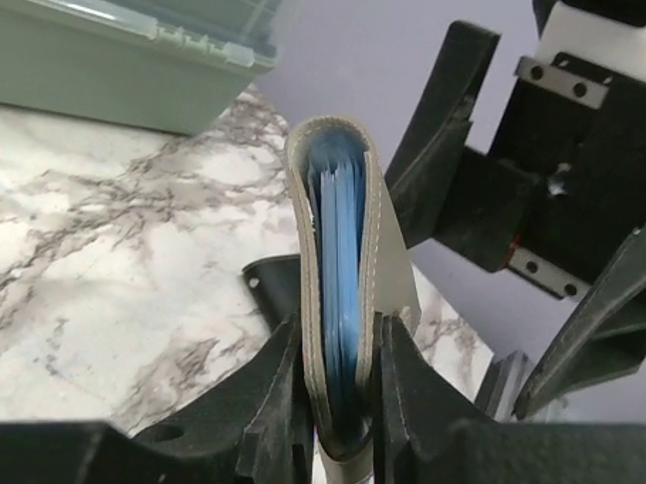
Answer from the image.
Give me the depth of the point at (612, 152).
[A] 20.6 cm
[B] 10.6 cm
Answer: A
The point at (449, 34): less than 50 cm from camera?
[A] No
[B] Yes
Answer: B
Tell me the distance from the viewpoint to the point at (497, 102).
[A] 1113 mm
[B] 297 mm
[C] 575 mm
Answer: C
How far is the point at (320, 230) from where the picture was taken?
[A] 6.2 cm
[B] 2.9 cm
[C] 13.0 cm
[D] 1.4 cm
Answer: C
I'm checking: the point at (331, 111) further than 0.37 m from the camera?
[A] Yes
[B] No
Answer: A
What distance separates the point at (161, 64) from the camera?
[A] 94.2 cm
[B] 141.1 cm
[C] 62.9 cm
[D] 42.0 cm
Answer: D
